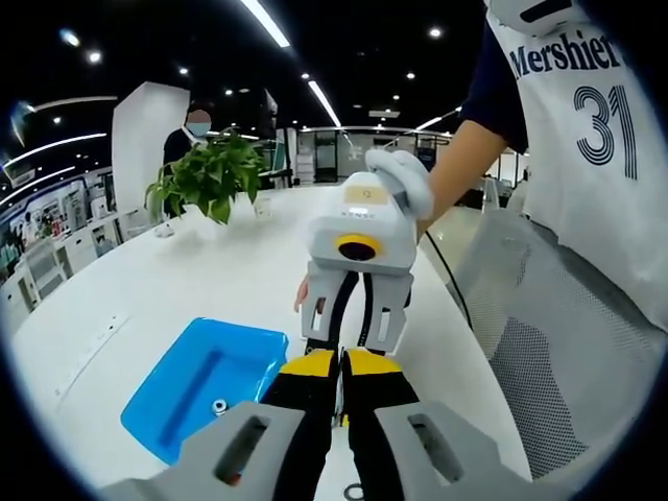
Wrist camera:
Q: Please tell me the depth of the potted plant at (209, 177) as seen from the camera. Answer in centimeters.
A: 49
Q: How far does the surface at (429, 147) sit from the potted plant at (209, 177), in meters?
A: 5.75
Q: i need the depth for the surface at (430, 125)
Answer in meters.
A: 4.70
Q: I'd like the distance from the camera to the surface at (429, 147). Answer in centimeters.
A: 488
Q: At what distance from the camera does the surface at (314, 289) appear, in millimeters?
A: 181
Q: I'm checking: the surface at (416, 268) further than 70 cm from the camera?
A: No
